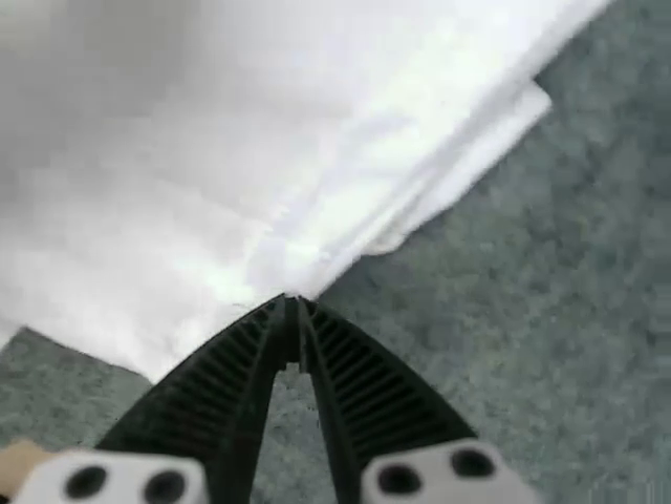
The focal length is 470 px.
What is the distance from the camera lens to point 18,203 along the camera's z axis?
13.0 cm

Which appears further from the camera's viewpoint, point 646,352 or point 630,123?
point 646,352

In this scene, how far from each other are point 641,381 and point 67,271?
18.7 cm

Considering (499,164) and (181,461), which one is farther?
(499,164)

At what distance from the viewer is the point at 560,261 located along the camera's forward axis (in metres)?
0.142

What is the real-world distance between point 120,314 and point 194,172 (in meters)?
0.052

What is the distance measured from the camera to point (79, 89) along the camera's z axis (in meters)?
0.118

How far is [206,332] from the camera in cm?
14.8

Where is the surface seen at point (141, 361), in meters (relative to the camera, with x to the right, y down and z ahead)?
(-0.060, 0.037, 0.152)

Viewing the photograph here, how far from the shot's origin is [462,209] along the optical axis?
0.441ft

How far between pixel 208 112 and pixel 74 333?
0.081 meters

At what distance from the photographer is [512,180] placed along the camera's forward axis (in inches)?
5.19

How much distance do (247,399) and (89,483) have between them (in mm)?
31

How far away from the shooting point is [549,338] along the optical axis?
6.02 inches

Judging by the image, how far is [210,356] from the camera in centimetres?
10.5

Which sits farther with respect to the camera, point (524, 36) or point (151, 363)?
point (151, 363)

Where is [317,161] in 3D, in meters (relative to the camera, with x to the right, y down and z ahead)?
(-0.003, -0.023, 0.127)

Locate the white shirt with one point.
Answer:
(210,158)
